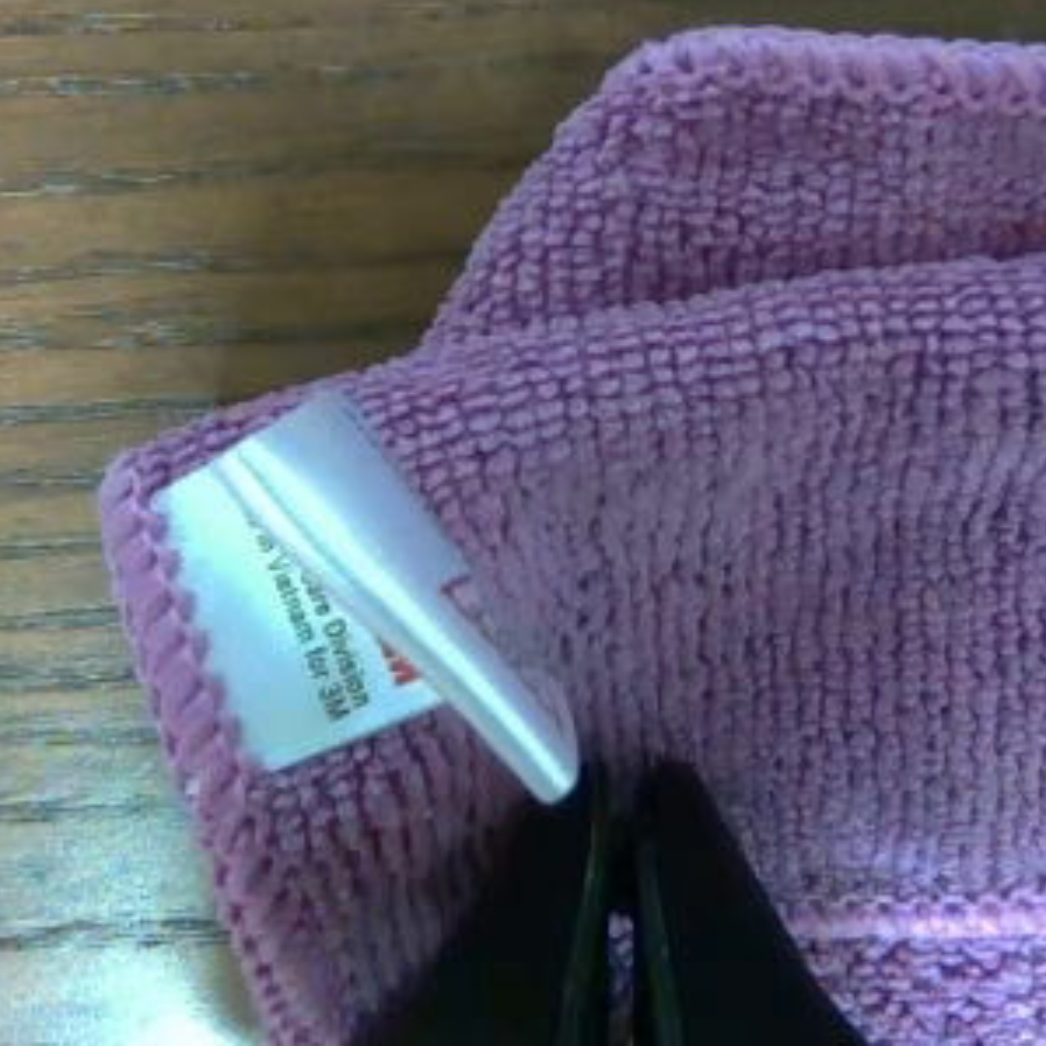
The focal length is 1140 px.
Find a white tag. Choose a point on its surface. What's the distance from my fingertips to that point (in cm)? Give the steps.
Where the fingertips would meet: at (602, 820), depth ≈ 9.5 cm
White tag: at (320, 690), depth ≈ 7.9 cm
Ahead = object depth − fingertip depth = 7.9 − 9.5 = -1.6 cm
Right of the fingertips ≈ -1.9 cm
Down from the fingertips ≈ -1.5 cm
Distance = √(ahead² + right² + down²) = √((-1.6)² + (-1.9)² + (-1.5)²) = 2.9 cm
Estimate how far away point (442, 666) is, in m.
0.078
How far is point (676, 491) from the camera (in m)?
0.083
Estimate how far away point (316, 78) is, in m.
0.094
